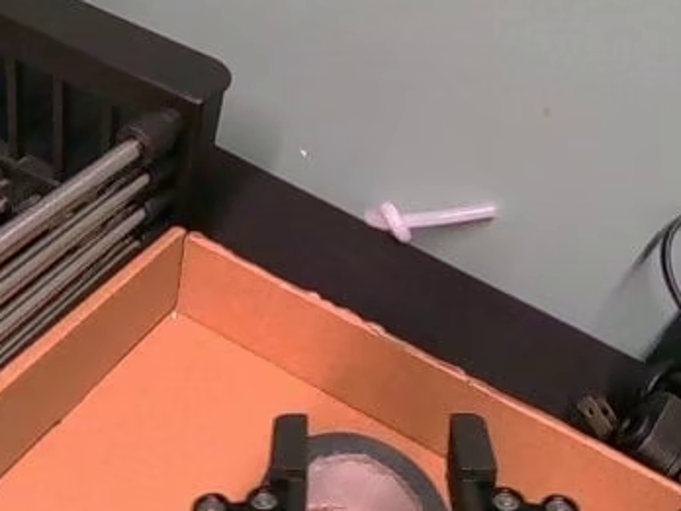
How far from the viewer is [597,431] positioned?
11.05 inches

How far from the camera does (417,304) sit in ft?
1.119

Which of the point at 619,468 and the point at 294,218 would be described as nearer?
the point at 619,468

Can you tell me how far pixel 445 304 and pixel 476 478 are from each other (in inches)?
6.81

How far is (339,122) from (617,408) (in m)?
0.176

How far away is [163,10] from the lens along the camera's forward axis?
38.0 cm

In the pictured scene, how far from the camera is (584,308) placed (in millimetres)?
353

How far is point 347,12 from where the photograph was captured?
1.091 ft

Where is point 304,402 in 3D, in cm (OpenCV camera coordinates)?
(-1.3, 5.3, 28.5)

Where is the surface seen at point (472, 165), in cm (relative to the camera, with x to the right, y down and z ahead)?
(5.9, -4.0, 34.2)

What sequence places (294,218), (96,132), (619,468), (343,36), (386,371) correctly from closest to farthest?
(619,468), (386,371), (96,132), (343,36), (294,218)

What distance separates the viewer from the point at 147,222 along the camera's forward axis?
11.02 inches

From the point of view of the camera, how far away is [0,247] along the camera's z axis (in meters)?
0.206

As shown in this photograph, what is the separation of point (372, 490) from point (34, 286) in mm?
121

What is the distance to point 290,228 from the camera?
0.361m

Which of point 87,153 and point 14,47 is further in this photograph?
point 87,153

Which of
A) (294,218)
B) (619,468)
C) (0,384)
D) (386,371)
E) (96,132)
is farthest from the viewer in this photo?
(294,218)

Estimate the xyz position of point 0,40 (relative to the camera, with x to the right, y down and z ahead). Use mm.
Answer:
(-127, -80, 284)

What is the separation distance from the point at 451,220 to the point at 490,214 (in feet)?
0.060

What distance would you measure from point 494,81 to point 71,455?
0.701 ft

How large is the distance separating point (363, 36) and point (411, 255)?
104mm

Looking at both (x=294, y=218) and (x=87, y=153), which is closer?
(x=87, y=153)

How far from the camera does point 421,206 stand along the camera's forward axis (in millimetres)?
366
